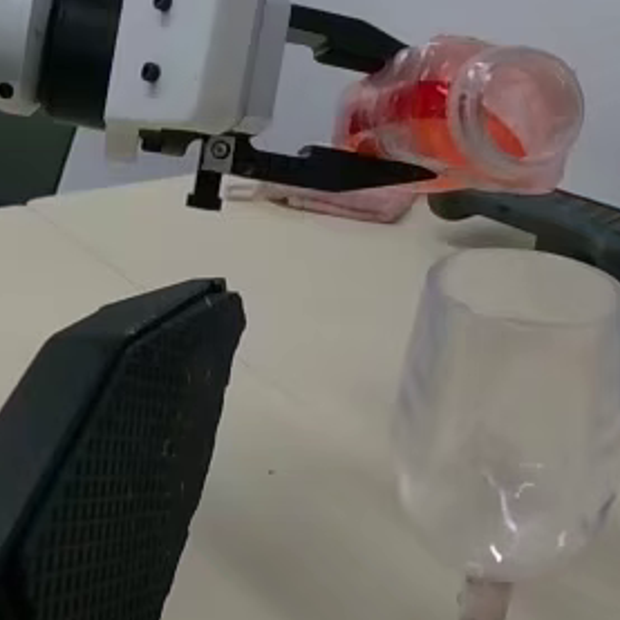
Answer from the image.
the bottle measured width	5 centimeters
lens-to-bottle distance	27 centimeters
